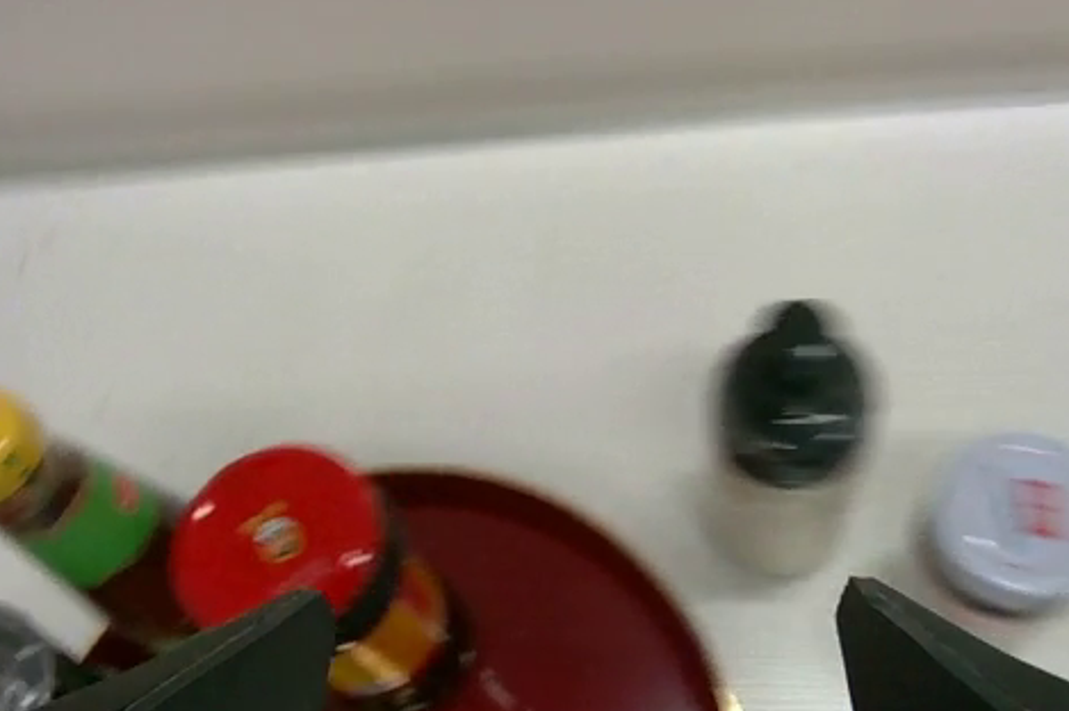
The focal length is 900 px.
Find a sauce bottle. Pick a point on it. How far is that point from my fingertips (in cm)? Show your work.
Where the fingertips would meet: pixel (582, 605), depth ≈ 14.9 cm
Sauce bottle: pixel (90, 520), depth ≈ 26.2 cm
Forward = object depth − fingertip depth = 26.2 − 14.9 = 11.3 cm
Right of the fingertips ≈ -14.9 cm
Down from the fingertips ≈ -1.0 cm
Straight-line distance = √(forward² + right² + down²) = √(11.3² + (-14.9)² + (-1.0)²) = 18.7 cm
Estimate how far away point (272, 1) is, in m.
0.488
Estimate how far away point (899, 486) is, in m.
0.406
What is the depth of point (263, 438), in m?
0.452
